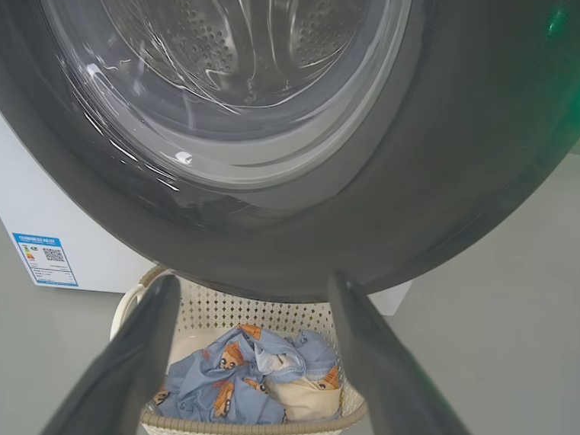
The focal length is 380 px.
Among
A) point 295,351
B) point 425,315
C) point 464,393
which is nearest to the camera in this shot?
point 295,351

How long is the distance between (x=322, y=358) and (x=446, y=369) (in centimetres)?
22.7

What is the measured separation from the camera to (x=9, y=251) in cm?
60.8

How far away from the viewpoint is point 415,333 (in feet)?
1.989

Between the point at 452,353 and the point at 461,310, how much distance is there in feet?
0.312

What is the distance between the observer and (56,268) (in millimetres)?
517

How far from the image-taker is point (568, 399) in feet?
1.824

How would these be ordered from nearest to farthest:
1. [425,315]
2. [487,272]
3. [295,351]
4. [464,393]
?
[295,351] → [464,393] → [425,315] → [487,272]

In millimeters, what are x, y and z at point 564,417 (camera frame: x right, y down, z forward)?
(382, 279, 533)

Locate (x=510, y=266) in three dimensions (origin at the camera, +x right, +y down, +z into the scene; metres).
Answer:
(0.431, 0.097, 0.762)

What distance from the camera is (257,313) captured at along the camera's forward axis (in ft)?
1.803

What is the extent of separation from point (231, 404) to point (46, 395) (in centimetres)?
24.4

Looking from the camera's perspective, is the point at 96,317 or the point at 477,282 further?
the point at 477,282

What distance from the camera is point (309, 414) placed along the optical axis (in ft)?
1.431

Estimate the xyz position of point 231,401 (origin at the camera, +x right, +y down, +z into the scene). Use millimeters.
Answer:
(-65, 207, 417)

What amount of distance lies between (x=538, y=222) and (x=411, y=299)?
45.2cm

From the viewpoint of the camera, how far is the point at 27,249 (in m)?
0.493

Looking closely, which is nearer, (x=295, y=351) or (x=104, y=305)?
(x=295, y=351)

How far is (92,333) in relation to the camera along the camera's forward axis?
0.523m

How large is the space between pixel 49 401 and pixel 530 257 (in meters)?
0.872

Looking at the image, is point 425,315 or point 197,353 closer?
point 197,353

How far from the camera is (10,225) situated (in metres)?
0.466

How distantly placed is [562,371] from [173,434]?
1.907 feet
